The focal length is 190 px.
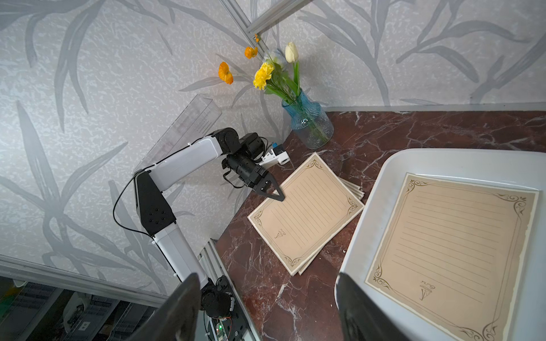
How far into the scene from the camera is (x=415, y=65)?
484 millimetres

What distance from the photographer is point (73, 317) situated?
5.706 feet

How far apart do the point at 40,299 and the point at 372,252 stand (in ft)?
8.02

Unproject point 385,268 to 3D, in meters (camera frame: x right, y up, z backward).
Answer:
(0.242, -0.185, -0.391)

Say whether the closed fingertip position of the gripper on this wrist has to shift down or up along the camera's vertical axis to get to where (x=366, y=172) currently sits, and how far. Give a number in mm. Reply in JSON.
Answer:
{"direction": "up", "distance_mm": 48}

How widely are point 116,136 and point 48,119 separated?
152 millimetres

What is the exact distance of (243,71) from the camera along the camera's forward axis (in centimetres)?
76.8

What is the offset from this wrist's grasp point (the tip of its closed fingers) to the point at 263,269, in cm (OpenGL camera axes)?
(-1.2, -23.2, -49.9)

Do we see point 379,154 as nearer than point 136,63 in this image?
Yes

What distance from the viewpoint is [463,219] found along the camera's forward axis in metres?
0.35

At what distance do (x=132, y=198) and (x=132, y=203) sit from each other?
1.9cm

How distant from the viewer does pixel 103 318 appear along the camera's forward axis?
5.779 ft

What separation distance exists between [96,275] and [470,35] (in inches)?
47.53

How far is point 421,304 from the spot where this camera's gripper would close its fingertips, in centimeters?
39.3

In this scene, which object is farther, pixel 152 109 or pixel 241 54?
pixel 241 54

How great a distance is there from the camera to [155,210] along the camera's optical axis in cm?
43.6

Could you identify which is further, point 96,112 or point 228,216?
point 228,216

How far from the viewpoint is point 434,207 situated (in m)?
0.39

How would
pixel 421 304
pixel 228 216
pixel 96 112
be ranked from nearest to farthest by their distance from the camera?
1. pixel 421 304
2. pixel 96 112
3. pixel 228 216

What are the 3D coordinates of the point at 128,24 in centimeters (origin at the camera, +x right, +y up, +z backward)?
(-40.8, 40.5, -56.7)

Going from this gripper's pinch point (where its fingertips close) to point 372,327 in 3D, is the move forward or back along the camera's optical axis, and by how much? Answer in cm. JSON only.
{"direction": "back", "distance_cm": 3.2}

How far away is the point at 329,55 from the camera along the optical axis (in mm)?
617

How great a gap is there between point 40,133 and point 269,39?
75.7 cm

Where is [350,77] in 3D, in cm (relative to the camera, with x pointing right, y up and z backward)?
(27.8, 29.1, -63.6)

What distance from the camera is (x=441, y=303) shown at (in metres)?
0.32

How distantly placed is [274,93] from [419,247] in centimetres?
53.7

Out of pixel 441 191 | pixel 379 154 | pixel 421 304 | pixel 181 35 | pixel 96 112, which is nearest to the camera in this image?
pixel 421 304
